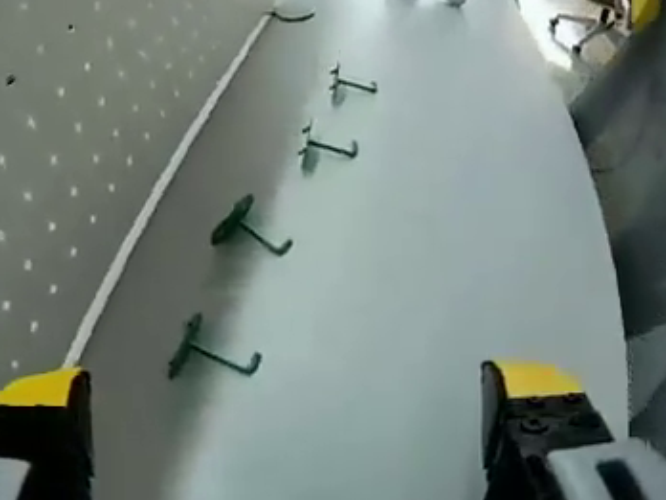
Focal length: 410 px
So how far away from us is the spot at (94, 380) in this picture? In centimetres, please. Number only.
21.1

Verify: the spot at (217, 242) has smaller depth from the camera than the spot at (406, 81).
yes

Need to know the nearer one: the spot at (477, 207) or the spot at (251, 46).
spot at (477, 207)

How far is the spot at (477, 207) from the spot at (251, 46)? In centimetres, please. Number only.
30.4

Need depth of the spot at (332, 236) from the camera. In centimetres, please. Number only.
27.2

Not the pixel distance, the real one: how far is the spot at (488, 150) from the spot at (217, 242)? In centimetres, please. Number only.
22.9

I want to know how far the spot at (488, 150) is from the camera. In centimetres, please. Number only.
31.6

